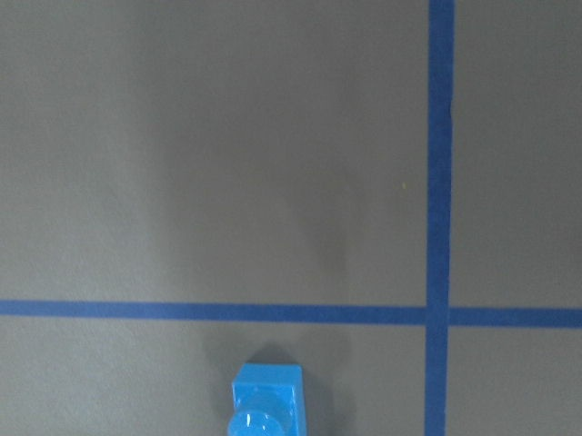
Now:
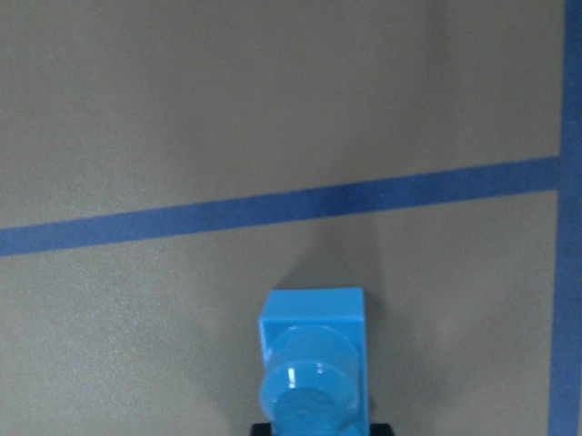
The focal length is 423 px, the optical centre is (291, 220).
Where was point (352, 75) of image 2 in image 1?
[308, 246]
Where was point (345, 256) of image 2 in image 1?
[297, 349]
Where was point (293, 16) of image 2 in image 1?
[277, 210]
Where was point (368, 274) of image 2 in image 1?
[311, 362]
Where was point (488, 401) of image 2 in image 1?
out of view
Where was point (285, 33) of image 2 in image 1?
[272, 218]
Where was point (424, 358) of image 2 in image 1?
[344, 422]
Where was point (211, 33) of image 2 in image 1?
[230, 212]
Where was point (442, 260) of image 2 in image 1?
[357, 360]
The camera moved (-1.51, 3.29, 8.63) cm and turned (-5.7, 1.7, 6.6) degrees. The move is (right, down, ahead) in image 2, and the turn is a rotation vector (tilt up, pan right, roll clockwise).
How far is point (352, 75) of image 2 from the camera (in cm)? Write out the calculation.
In image 1: (308, 246)
Lens distortion: small
Without the rotation = (308, 246) rotated by (5.7, -1.7, -6.6) degrees = (296, 203)
Shift in y = 203 - 75 = 128 px
Pixels from centre = 203 - 220 = -17 px
Depth = (focal length * move down - pixels from centre * move ahead) / shift = (423 * 3.29 - (-17) * 8.63) / 128 = (1391.67 - (-146.71)) / 128 = 1538.38 / 128 = 12.0 cm
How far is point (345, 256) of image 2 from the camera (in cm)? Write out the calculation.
In image 1: (297, 349)
Lens distortion: small
Without the rotation = (297, 349) rotated by (5.7, -1.7, -6.6) degrees = (297, 303)
Shift in x = 297 - 345 = -48 px
Pixels from centre = 297 - 291 = 6 px
Depth = (focal length * move right - pixels from centre * move ahead) / shift = (423 * (-1.51) - 6 * 8.63) / (-48) = (-638.73 - 51.78) / (-48) = -690.51 / (-48) = 14.4 cm
